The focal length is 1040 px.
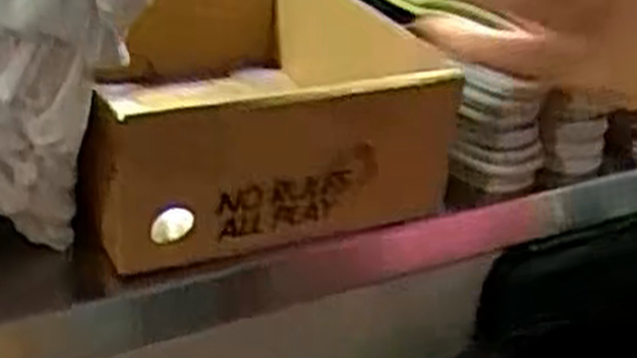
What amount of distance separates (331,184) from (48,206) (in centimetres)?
16.0

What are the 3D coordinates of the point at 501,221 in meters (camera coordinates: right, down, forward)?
(0.116, 0.027, 0.673)

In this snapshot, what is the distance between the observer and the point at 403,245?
25.97 inches

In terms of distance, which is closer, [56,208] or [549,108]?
[56,208]

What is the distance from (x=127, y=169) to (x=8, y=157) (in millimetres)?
84

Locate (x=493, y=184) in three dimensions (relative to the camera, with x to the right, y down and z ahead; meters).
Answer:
(0.114, 0.003, 0.694)

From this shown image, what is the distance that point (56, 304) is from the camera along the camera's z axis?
1.786 feet

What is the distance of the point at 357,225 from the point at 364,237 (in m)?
0.012

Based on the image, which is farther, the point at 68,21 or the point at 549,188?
the point at 549,188

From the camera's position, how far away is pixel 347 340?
2.726 feet

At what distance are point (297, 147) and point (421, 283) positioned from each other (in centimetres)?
28.6

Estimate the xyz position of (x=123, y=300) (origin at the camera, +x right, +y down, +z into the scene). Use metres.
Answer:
(-0.107, 0.067, 0.567)

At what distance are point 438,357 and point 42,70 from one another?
573mm

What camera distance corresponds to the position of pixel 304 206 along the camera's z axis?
23.45 inches

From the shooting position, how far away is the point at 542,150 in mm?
676

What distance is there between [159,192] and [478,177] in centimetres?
22.8

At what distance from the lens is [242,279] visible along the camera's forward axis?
59.9cm

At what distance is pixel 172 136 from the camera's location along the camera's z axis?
0.552 metres

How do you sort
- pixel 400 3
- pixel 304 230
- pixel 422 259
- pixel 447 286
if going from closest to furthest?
pixel 304 230
pixel 422 259
pixel 400 3
pixel 447 286

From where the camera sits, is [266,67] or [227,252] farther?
[266,67]

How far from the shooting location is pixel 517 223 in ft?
2.233

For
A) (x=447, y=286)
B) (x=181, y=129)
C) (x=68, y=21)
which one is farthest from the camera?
(x=447, y=286)
